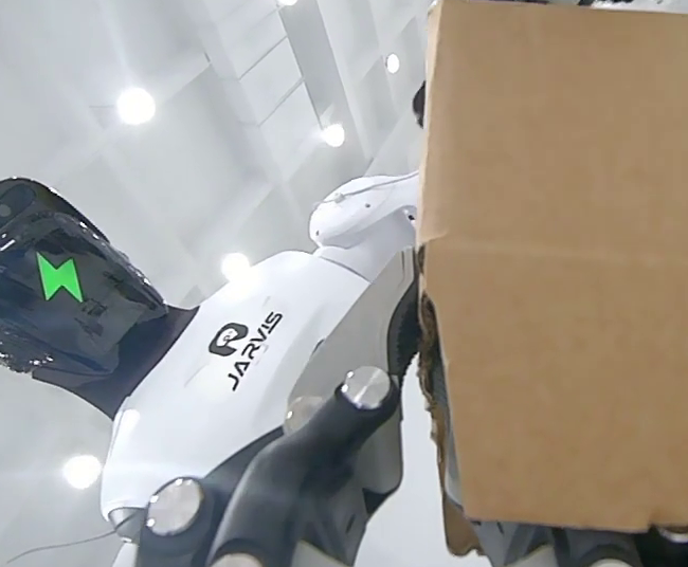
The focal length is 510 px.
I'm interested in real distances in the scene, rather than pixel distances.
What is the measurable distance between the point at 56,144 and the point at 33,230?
3756mm

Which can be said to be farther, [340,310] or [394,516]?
[340,310]

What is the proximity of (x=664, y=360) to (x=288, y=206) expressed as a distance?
17.196 ft

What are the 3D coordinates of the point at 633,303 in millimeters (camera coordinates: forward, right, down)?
(63, 39, 3)

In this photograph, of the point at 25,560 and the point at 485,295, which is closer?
the point at 485,295

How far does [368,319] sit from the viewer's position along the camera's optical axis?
0.333 ft

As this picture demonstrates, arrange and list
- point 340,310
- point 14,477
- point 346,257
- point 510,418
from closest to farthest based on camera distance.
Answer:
point 510,418 → point 340,310 → point 346,257 → point 14,477

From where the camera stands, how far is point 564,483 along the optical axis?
58 millimetres

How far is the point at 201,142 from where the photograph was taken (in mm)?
4655

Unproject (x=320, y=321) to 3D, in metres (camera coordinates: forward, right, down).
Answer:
(0.444, -0.020, 0.031)

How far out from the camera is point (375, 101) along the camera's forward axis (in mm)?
5558

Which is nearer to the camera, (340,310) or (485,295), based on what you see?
(485,295)

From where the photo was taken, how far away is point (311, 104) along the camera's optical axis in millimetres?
5185

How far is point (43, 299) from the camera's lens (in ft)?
1.749

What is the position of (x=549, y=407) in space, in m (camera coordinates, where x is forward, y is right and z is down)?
(0.060, 0.025, 0.016)

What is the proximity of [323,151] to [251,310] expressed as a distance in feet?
16.617

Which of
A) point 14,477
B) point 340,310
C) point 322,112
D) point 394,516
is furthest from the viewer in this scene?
point 322,112

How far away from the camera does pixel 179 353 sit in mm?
467

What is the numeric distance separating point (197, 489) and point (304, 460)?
0.051ft

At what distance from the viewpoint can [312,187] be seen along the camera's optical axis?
5.309 meters

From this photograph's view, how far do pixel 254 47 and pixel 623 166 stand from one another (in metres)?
5.002

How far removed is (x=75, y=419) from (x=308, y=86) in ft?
11.427

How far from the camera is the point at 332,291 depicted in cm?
47.0
